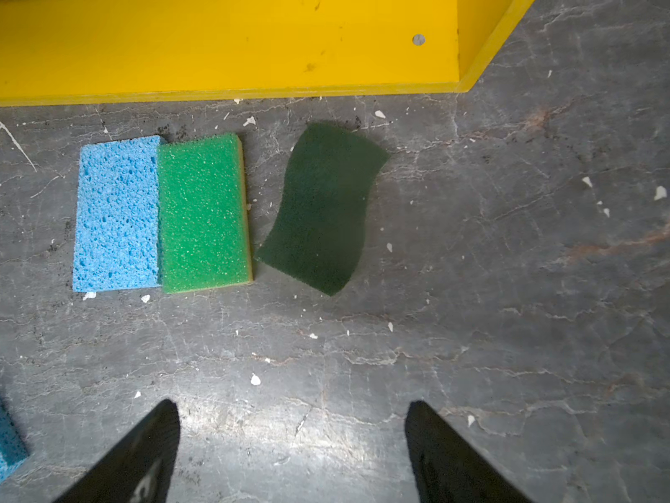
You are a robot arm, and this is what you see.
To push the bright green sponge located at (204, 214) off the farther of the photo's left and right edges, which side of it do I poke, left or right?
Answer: left
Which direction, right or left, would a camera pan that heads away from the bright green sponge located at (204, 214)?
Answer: right
